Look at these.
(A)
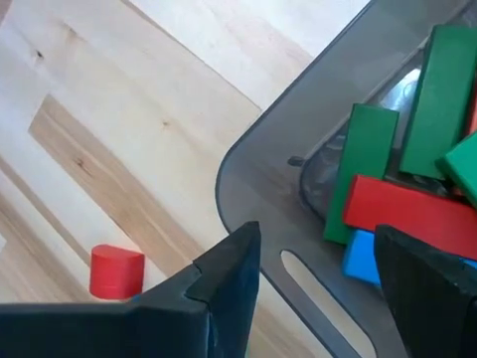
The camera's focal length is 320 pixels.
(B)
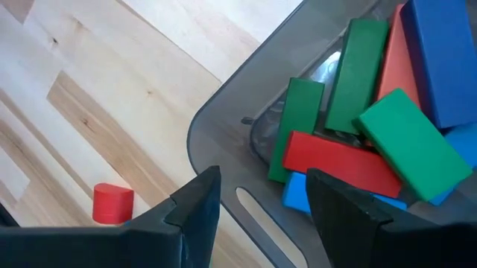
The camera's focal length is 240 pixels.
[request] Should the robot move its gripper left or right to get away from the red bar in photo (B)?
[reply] left
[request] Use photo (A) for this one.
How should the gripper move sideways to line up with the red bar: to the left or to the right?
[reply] right
